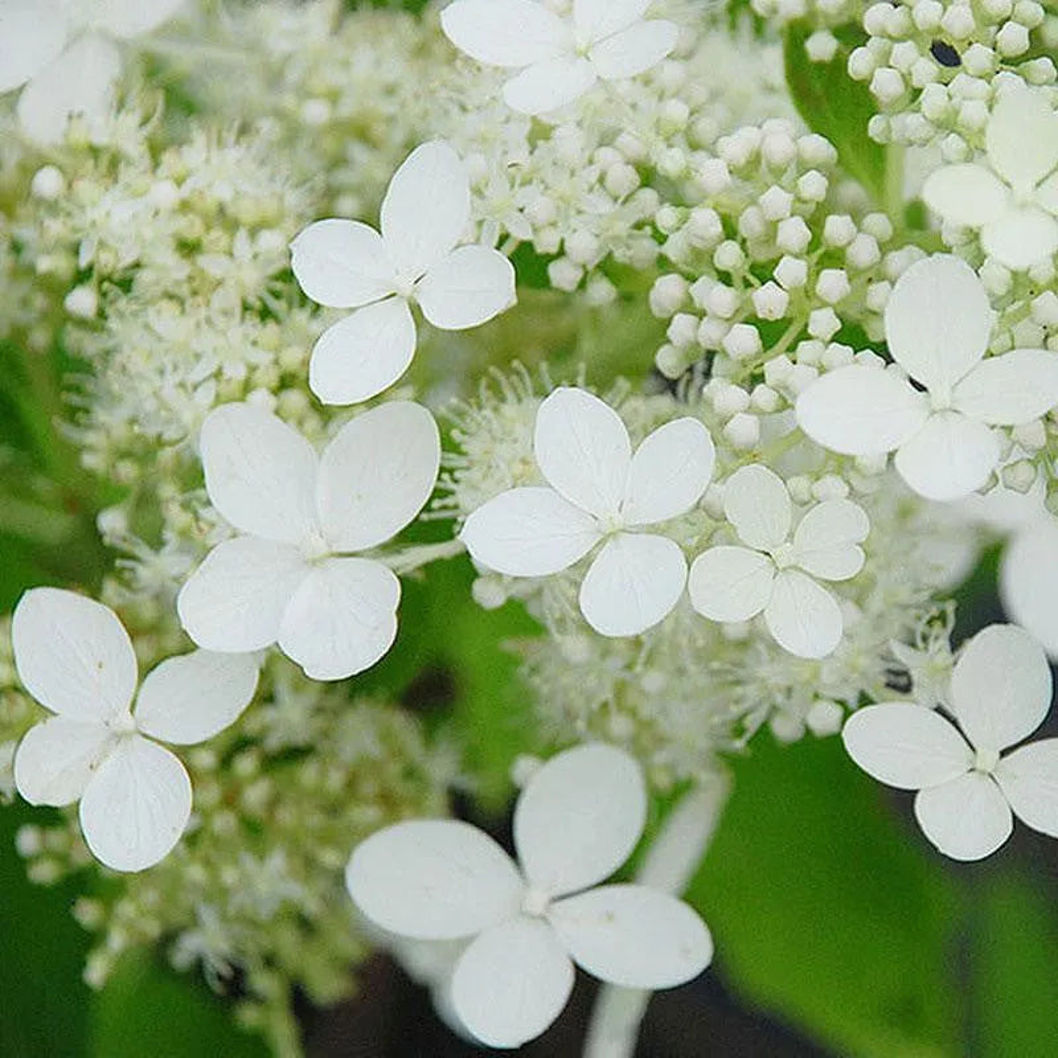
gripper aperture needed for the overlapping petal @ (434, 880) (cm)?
1.1 centimeters

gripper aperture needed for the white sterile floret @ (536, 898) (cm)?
3.1 centimeters

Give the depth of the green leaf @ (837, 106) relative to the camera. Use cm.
26.5 centimeters

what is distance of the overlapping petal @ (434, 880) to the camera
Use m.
0.271 meters

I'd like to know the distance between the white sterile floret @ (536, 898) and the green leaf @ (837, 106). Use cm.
7.7 centimeters

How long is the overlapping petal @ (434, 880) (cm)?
1.6 centimeters

